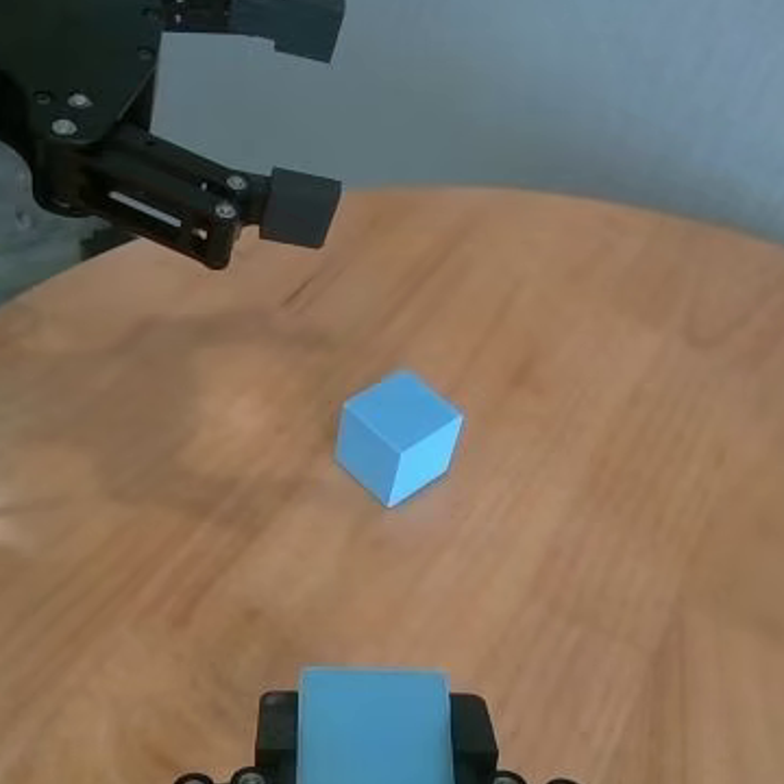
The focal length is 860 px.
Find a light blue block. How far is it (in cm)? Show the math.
Location: (401, 432)
Edges: (355, 477), (438, 394)
Apparent span = sqrt((438 - 355)^2 + (477 - 394)^2) = 117 px
Physical span: about 4.2 cm
Distance from the camera = focal length * physical span / apparent span = 860 * 4.2 / 117 = 30.9 cm
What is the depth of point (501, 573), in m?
0.30
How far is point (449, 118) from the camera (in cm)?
71.1
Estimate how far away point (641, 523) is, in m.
0.32
